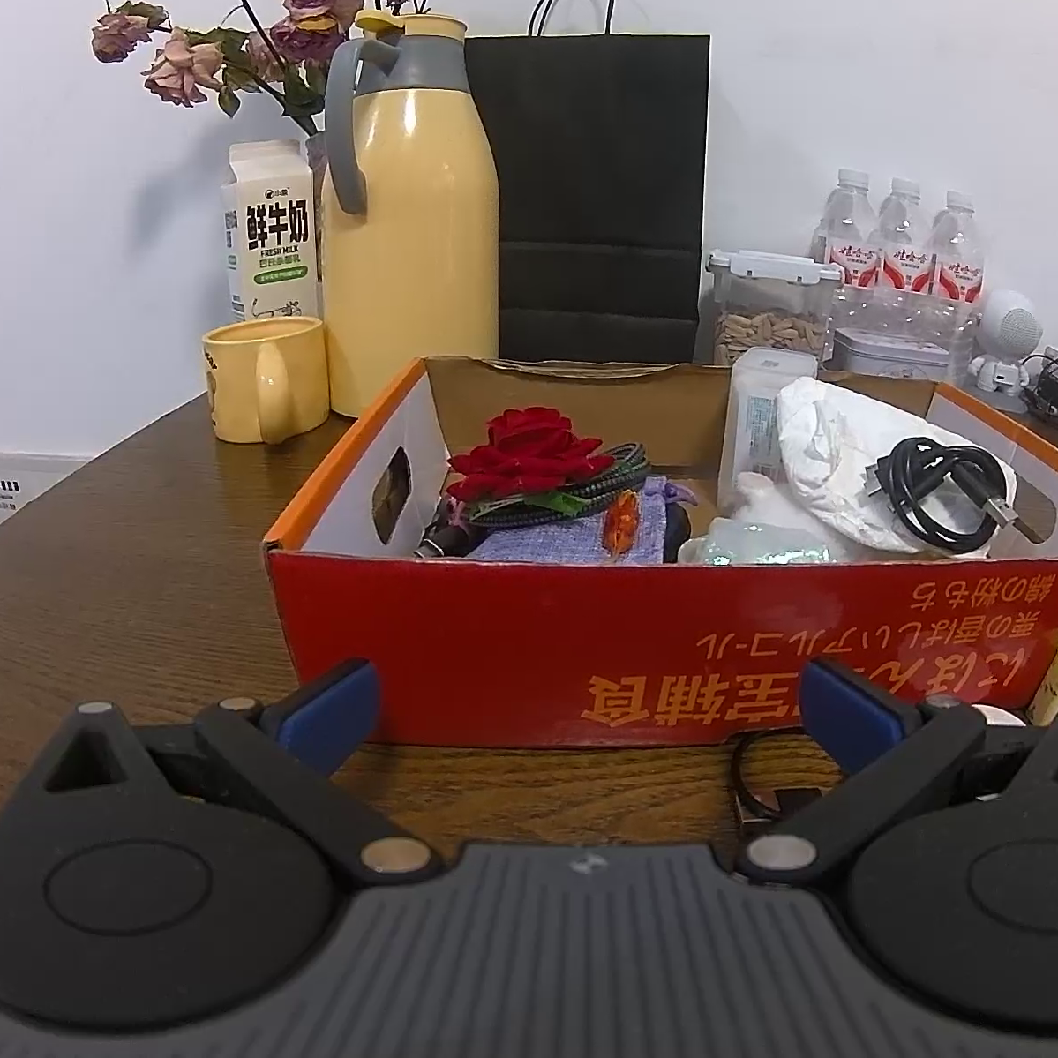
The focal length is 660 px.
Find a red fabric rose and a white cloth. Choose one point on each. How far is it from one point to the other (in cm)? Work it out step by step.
Red fabric rose: pixel (534, 454), depth ≈ 24.6 cm
White cloth: pixel (833, 431), depth ≈ 25.6 cm
Offset across the image ≈ 12.1 cm
Depth offset = 25.6 − 24.6 = 1.0 cm
Total distance = √(offset across the image² + depth offset²) = √(12.1² + 1.0²) = 12.1 cm
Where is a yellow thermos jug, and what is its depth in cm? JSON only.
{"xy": [411, 179], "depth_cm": 40.4}
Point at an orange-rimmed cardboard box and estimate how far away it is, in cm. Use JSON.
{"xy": [485, 653], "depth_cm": 17.3}
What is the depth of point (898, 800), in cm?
6.7
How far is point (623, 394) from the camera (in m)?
0.377
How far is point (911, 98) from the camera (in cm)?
55.0
